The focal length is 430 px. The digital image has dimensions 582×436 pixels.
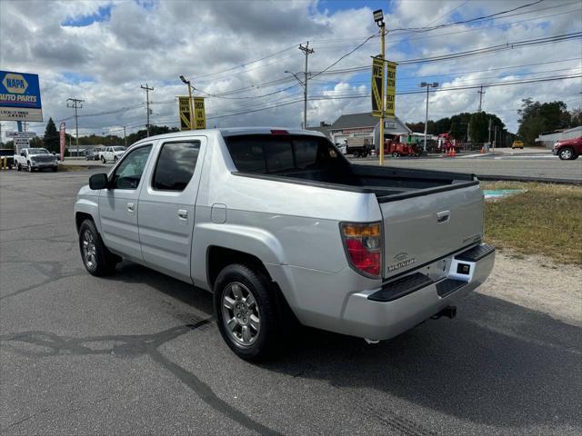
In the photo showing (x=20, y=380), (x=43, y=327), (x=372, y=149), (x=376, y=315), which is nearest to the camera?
(x=376, y=315)

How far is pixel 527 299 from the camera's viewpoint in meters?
4.86

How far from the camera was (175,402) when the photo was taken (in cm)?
299

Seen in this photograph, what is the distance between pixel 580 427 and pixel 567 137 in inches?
3522

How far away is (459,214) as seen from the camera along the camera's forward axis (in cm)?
350

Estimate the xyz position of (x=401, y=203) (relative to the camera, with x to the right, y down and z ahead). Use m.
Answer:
(0.74, -0.10, 2.91)

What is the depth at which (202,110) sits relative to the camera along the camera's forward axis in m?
28.9

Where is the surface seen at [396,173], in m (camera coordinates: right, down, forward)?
(1.15, -0.49, 4.74)

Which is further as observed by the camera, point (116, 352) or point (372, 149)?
point (372, 149)

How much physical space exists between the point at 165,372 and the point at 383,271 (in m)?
1.89

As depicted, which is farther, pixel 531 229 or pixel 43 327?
pixel 531 229

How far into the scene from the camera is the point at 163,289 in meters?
5.34

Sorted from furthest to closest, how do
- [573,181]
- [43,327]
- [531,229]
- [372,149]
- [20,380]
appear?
1. [372,149]
2. [573,181]
3. [531,229]
4. [43,327]
5. [20,380]

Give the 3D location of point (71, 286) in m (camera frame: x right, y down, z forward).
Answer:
(-2.81, 0.88, 5.53)

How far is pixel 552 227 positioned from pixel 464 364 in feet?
18.4

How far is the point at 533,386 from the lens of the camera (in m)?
3.13

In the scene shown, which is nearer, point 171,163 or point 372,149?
point 171,163

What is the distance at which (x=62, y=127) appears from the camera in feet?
144

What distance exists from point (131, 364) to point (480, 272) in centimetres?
297

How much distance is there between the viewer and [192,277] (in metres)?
3.99

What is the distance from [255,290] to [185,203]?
1.14 m

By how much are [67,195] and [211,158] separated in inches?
624

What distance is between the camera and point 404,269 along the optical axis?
2.97m
